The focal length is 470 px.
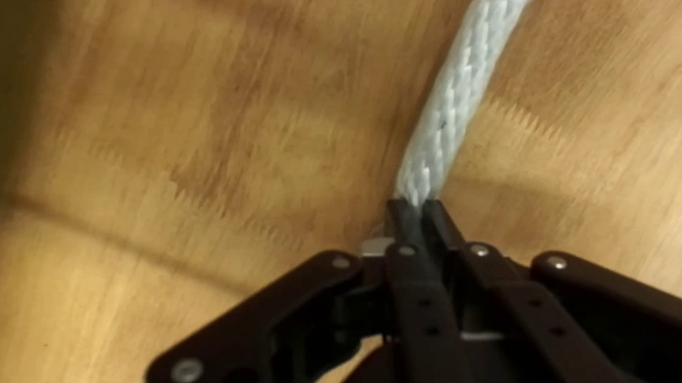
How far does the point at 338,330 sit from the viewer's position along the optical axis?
12.3 centimetres

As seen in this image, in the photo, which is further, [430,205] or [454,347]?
[430,205]

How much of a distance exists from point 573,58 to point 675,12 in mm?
37

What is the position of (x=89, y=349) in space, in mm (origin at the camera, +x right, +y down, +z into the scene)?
(-105, 66, 195)

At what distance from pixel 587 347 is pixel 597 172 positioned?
0.367 feet

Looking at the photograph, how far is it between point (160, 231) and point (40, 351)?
77 mm

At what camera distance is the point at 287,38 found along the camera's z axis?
0.535 ft

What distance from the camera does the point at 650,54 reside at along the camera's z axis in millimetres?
166

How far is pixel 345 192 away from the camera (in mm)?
178

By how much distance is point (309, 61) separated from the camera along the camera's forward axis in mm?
165

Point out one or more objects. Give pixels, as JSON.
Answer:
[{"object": "rope", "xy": [465, 67]}]

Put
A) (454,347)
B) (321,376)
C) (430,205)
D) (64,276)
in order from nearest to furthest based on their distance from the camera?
(454,347) < (321,376) < (430,205) < (64,276)

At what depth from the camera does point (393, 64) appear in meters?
0.166

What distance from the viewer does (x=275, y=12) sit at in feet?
0.527

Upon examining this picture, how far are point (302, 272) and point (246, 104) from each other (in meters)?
0.078

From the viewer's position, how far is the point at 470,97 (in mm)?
154

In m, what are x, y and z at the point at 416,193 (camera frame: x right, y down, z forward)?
(0.026, 0.001, 0.161)

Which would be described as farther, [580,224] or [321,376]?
[580,224]
